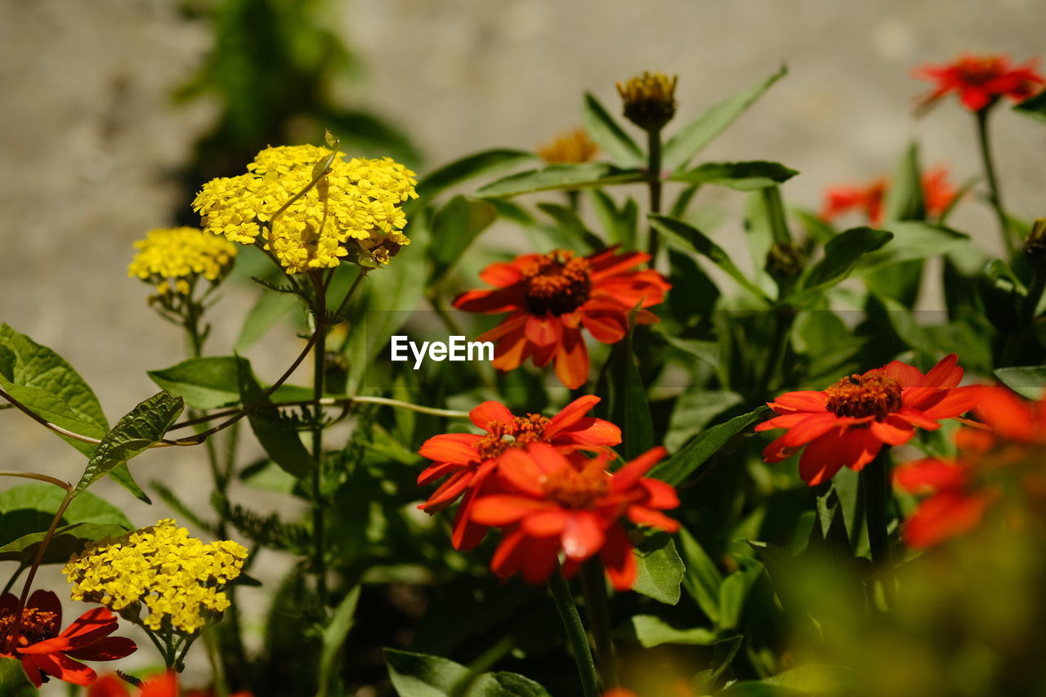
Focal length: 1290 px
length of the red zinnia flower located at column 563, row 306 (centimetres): 5.6
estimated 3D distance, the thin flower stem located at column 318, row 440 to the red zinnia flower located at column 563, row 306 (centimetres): 7.1
